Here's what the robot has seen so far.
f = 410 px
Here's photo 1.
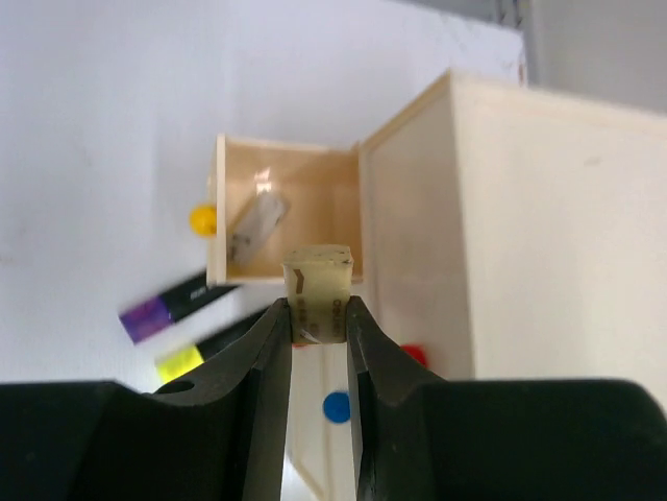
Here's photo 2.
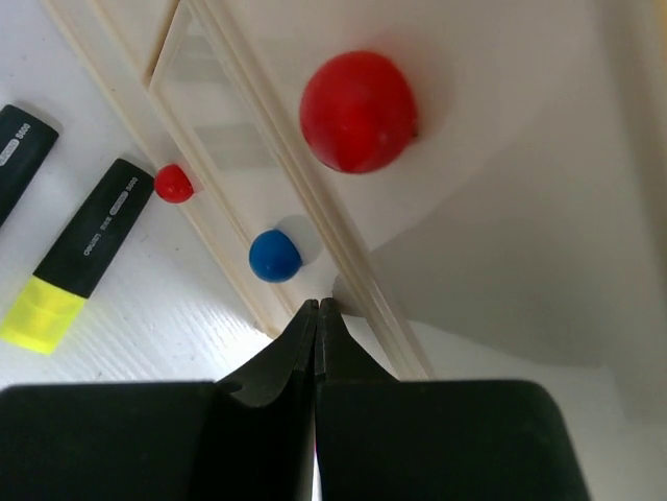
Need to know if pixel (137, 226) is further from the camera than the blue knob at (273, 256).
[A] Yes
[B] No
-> [A]
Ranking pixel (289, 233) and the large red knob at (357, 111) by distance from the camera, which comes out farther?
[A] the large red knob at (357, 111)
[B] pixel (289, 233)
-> [B]
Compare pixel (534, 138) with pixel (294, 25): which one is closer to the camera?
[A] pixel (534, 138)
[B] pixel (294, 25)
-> [A]
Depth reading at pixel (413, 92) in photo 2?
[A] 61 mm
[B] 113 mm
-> [A]
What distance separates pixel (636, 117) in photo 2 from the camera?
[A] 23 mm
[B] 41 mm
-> [B]
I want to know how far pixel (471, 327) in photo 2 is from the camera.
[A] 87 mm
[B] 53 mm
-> [A]
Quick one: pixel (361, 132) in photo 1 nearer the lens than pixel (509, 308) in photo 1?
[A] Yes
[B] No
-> [B]
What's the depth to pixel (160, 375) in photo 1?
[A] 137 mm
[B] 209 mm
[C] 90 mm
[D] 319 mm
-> [D]
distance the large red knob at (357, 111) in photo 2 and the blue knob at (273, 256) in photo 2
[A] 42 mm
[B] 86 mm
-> [B]
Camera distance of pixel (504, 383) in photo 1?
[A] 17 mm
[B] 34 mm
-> [B]
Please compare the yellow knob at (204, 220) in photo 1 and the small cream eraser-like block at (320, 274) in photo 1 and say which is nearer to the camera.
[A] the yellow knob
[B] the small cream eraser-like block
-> [B]
